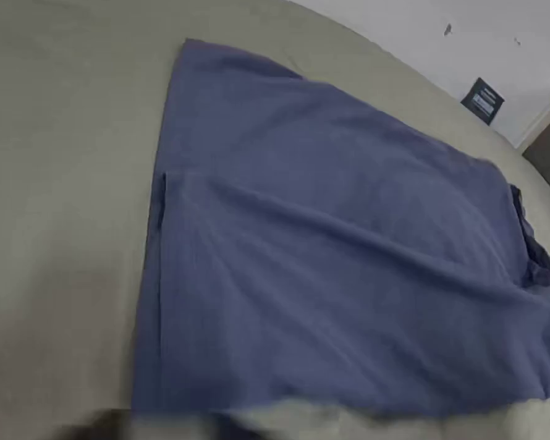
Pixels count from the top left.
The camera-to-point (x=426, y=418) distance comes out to 8.4 inches.
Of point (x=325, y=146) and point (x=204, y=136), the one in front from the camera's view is point (x=204, y=136).
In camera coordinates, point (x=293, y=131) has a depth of 13.0 inches.
